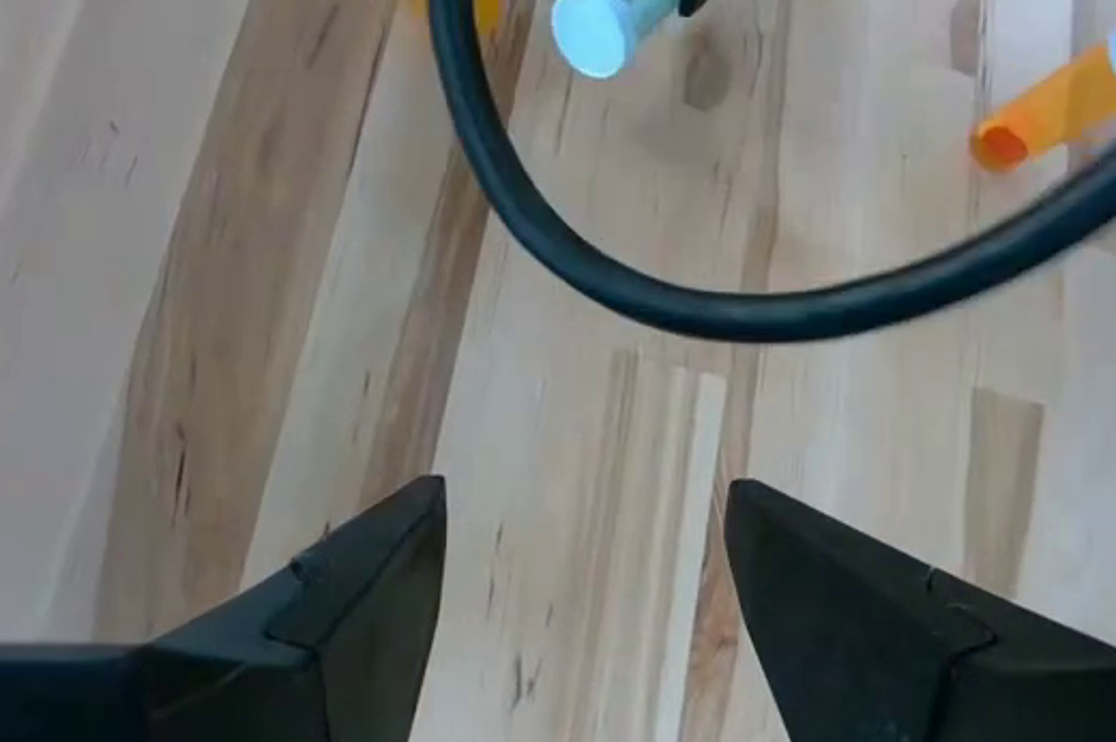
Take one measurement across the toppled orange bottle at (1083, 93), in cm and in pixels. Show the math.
Actual size ≈ 2.3 cm
Opposite edges: (1064, 65), (1102, 122)
Apparent size = √((1102 - 1064)² + (122 - 65)²) = 69 px
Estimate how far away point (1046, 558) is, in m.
0.253
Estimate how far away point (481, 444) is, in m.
0.218
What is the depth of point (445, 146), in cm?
22.9
